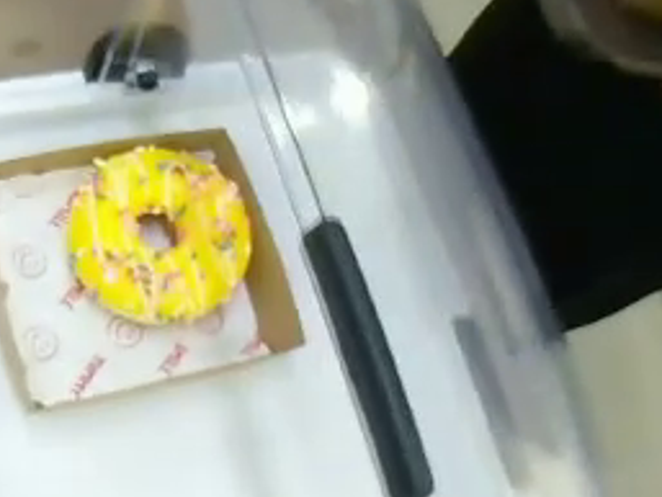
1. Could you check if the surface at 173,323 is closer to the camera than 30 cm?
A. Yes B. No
B.
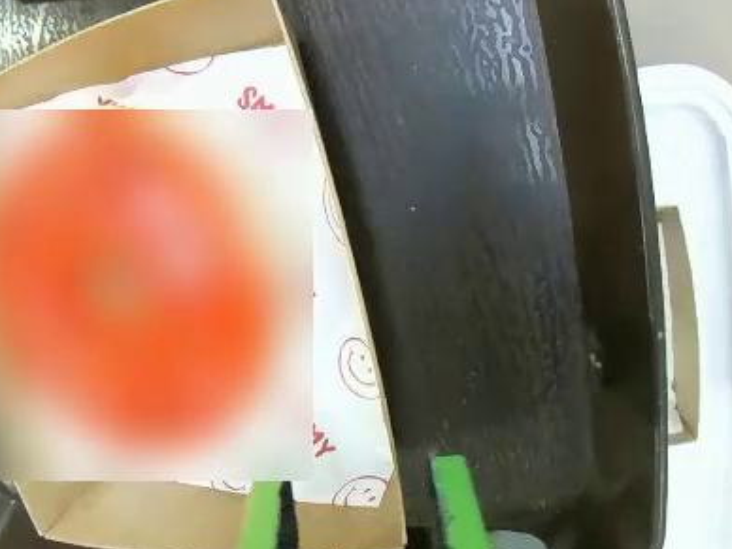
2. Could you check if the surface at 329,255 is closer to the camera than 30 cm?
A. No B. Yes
B.
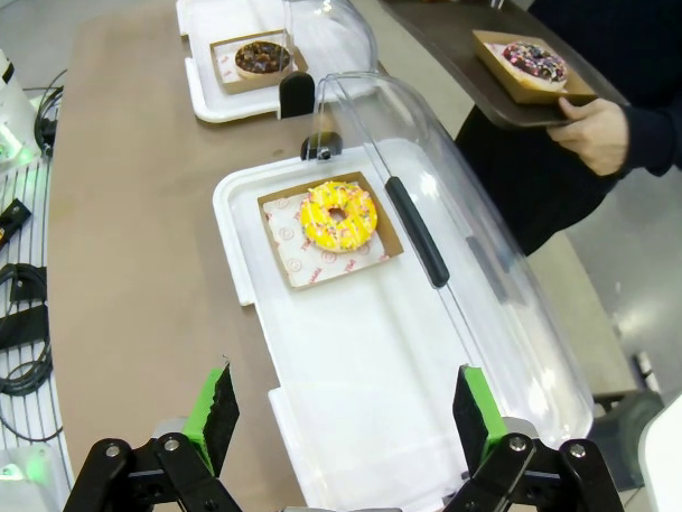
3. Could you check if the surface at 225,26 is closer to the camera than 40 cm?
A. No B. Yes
A.
